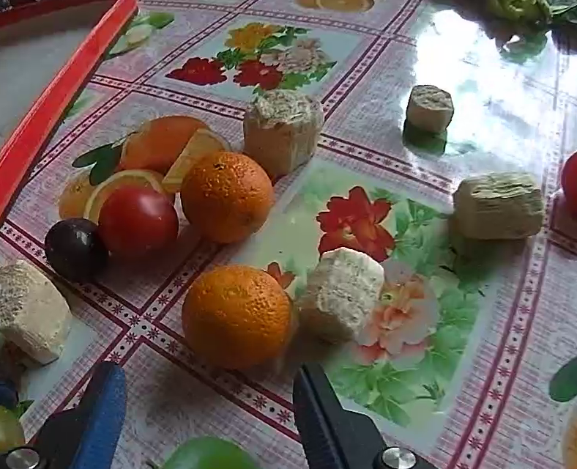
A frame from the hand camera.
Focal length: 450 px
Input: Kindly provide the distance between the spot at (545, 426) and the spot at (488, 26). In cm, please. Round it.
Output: Taking depth into account, the spot at (545, 426) and the spot at (488, 26) are 28 centimeters apart.
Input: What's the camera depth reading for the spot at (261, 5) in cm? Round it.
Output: The spot at (261, 5) lies at roughly 33 centimeters from the camera.
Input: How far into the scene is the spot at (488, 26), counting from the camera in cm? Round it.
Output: The camera's distance to the spot at (488, 26) comes out to 29 centimeters.
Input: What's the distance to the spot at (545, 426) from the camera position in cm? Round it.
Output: The camera's distance to the spot at (545, 426) comes out to 13 centimeters.
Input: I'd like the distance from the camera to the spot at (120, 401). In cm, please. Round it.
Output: The z-distance from the camera to the spot at (120, 401) is 11 centimeters.
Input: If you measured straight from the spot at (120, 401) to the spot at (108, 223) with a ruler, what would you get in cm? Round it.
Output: Measured point to point, the spot at (120, 401) and the spot at (108, 223) are 8 centimeters apart.
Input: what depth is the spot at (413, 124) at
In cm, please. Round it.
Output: In camera coordinates, the spot at (413, 124) has a depth of 22 centimeters.
